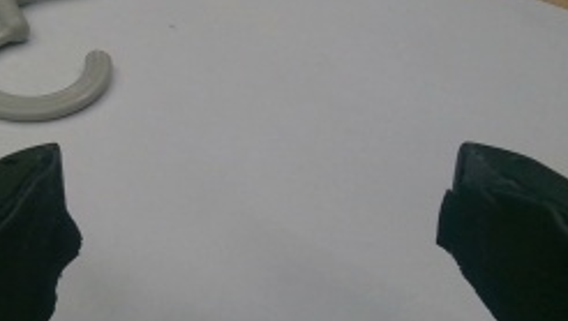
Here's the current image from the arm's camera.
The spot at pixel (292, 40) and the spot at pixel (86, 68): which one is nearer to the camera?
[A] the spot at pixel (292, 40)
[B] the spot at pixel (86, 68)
[B] the spot at pixel (86, 68)
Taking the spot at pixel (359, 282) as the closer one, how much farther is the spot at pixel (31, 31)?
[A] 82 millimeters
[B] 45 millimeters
[B] 45 millimeters
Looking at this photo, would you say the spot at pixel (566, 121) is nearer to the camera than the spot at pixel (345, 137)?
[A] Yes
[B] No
[B] No
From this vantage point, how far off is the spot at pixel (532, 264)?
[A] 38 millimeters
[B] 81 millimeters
[B] 81 millimeters
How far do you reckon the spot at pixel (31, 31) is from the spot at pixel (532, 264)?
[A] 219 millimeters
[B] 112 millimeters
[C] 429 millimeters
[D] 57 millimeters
[A] 219 millimeters
